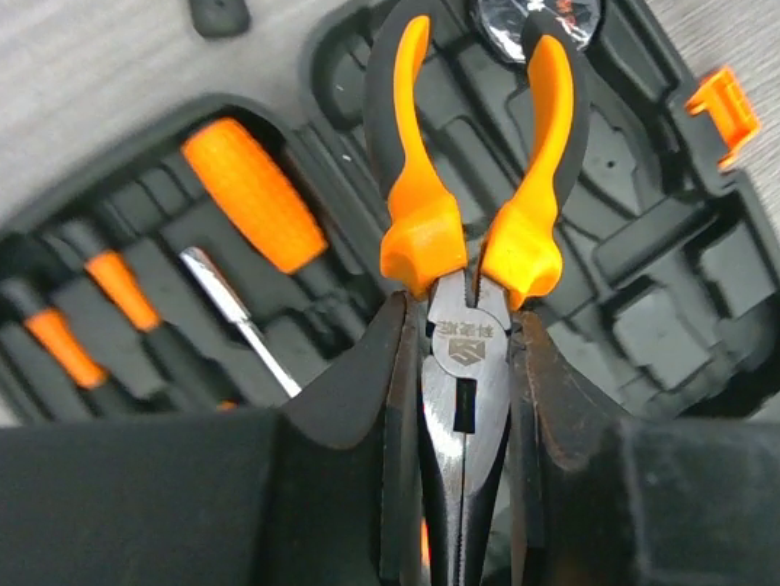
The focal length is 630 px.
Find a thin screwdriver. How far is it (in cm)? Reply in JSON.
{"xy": [195, 259], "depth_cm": 24.6}
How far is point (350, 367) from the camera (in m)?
0.102
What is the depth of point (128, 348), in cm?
24.2
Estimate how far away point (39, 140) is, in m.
0.252
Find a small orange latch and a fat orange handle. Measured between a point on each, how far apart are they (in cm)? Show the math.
Small orange latch: at (721, 99), depth: about 30.7 cm
Fat orange handle: at (250, 188), depth: about 23.9 cm
Difference in the image plane: about 21.1 cm
Depth difference = 30.7 - 23.9 = 6.8 cm
Distance = sqrt(difference in the image plane^2 + depth difference^2) = sqrt(21.1^2 + 6.8^2) = 22.2 cm
